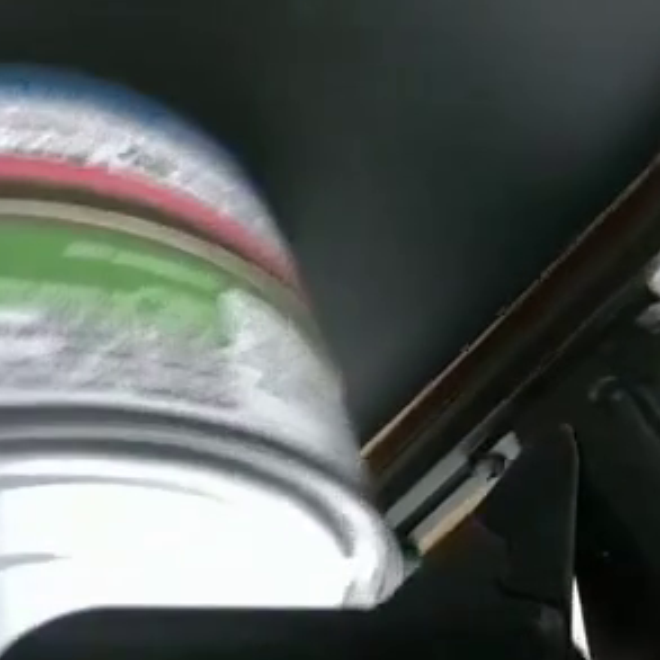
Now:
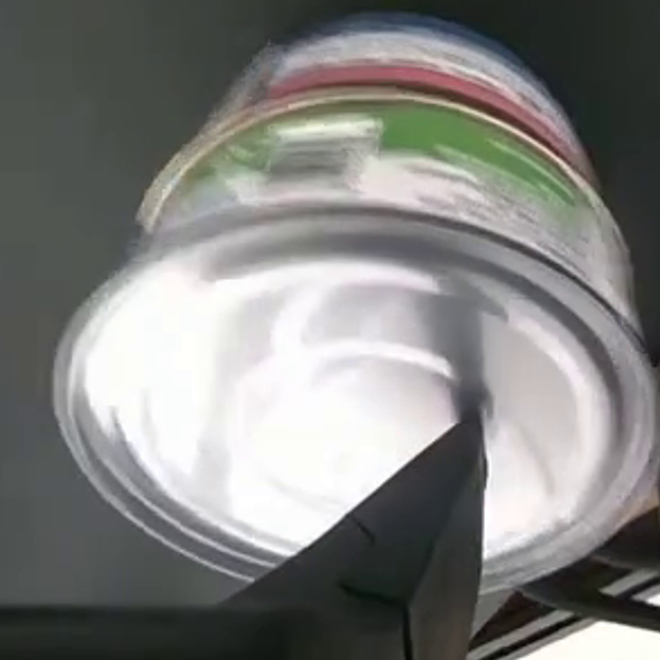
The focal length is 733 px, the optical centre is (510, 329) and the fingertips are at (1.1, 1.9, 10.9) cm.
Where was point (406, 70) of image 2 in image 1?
out of view
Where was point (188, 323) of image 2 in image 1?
out of view
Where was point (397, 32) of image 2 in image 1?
out of view
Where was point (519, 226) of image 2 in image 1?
[103, 374]
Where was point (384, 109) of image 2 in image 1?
out of view
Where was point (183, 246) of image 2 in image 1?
out of view
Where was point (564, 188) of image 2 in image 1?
[195, 277]
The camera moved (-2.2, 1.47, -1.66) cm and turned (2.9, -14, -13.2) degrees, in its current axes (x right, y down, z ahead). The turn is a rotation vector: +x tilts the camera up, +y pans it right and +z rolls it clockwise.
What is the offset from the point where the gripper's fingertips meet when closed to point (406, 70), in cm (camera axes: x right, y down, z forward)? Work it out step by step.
Same point in image 1: out of view, so can't triangulate
Estimated depth ≈ 11.6 cm
Right of the camera = (x − centre x) × depth ÷ focal length = (406 − 510) × 11.6 ÷ 733 = -1.6 cm
Down from the camera = (y − centre y) × depth ÷ focal length = (70 − 329) × 11.6 ÷ 733 = -4.1 cm
From the fingertips = (right, down, depth) − fingertips = (-1.6, -4.1, 11.6) − (1.1, 1.9, 10.9) = (-2.7, -6.0, 0.7) cm
Would the fingertips close on that exact spot? no
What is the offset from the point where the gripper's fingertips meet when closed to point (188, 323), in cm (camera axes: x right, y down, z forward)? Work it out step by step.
Same point in image 1: out of view, so can't triangulate
Estimated depth ≈ 9.7 cm
Right of the camera = (x − centre x) × depth ÷ focal length = (188 − 510) × 9.7 ÷ 733 = -4.3 cm
Down from the camera = (y − centre y) × depth ÷ focal length = (323 − 329) × 9.7 ÷ 733 = -0.1 cm
From the fingertips = (right, down, depth) − fingertips = (-4.3, -0.1, 9.7) − (1.1, 1.9, 10.9) = (-5.4, -2.0, -1.2) cm
Would the fingertips close on that exact spot? no
